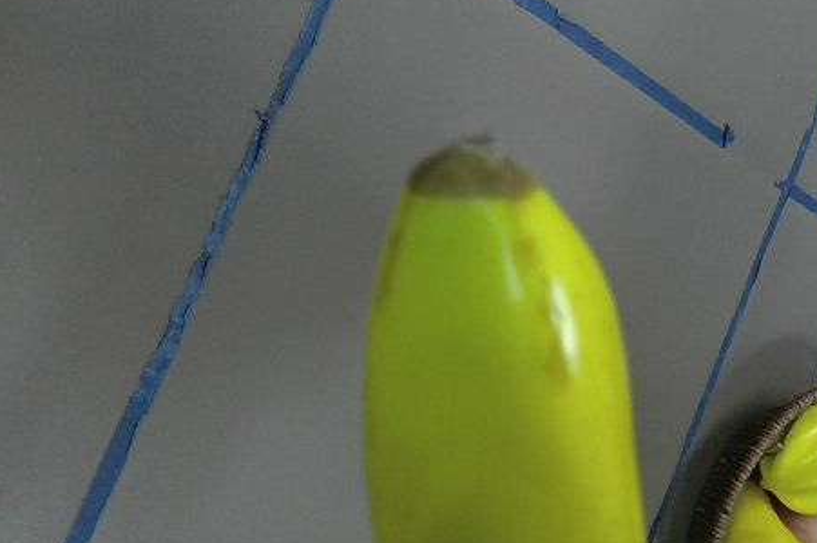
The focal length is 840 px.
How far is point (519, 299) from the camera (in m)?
0.13
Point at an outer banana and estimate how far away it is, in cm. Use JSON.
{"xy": [500, 444], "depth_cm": 13.1}
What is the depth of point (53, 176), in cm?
30.6
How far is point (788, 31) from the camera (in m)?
0.57
